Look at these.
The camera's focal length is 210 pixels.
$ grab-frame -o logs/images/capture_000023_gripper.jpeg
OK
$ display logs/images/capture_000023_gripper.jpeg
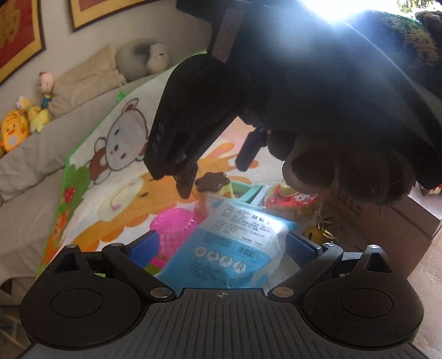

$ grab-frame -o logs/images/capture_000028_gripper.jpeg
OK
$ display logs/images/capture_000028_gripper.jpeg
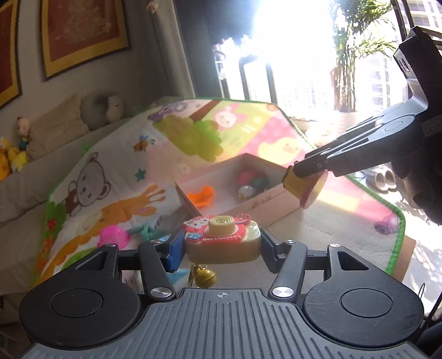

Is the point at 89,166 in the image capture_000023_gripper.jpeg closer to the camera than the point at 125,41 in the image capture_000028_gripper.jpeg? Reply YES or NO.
YES
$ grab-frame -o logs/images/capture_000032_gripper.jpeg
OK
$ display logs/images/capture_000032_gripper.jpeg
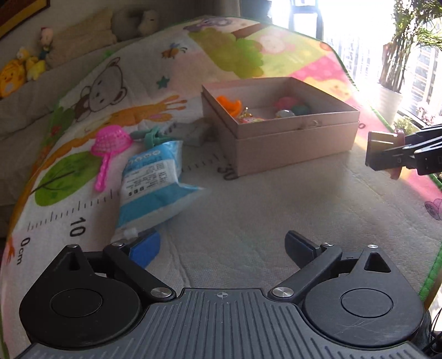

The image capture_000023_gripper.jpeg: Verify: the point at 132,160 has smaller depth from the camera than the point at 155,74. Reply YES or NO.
YES
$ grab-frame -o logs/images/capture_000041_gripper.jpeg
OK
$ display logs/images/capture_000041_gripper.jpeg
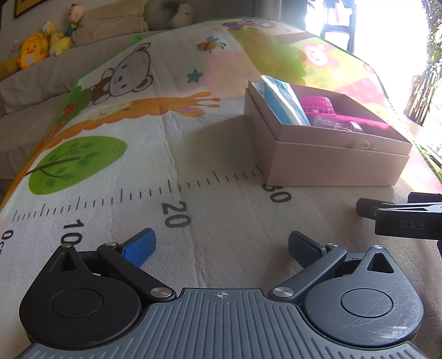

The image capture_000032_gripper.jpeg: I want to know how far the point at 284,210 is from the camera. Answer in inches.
8.2
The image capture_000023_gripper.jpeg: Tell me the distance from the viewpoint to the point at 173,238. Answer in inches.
7.4
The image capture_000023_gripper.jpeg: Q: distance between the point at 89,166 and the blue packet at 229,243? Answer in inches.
23.0
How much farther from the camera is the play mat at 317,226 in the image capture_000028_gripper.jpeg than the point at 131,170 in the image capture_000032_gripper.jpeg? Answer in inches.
4.9
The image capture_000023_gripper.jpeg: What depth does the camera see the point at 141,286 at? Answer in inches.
2.5
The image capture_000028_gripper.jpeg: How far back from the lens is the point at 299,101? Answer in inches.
100.6
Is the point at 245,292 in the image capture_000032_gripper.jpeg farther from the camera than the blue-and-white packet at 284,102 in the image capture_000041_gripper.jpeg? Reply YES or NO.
NO
